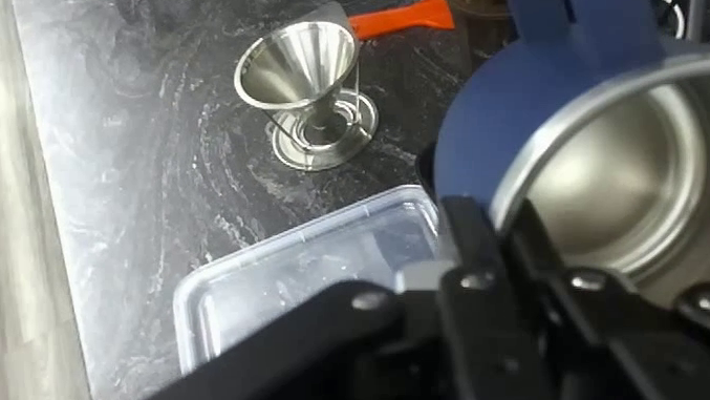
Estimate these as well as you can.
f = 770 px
the surface at (42, 185) depth (from camera) (cm): 216.2
the surface at (345, 266) depth (from camera) (cm): 58.0
the surface at (175, 312) depth (from camera) (cm): 59.7
the surface at (135, 398) depth (from camera) (cm): 57.3
the surface at (172, 203) depth (from camera) (cm): 68.3
the surface at (178, 356) depth (from camera) (cm): 57.6
the surface at (109, 79) camera depth (cm): 82.8
Distance (the surface at (42, 185), the surface at (175, 312)) (cm): 173.6
